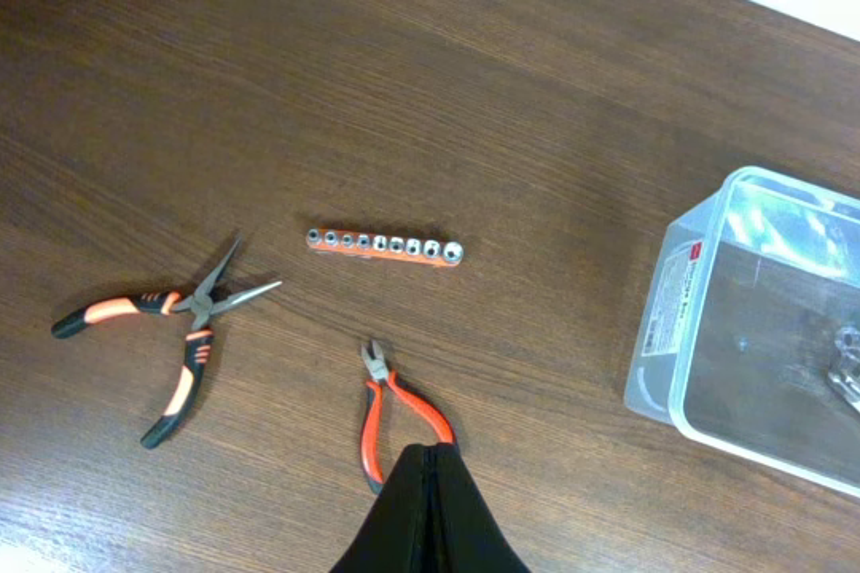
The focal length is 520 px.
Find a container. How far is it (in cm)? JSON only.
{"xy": [792, 265], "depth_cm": 43.9}
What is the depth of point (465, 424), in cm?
39.7
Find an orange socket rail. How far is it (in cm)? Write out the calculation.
Location: (435, 253)
Edges: (307, 239), (462, 256)
Apparent size = √((462 − 307)² + (256 − 239)²) = 156 px
Physical size ≈ 12.0 cm
Distance from the camera = focal length × physical size ÷ apparent size = 520 × 12.0 ÷ 156 = 40.0 cm
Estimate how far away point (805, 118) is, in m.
0.46
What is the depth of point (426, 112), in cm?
43.7
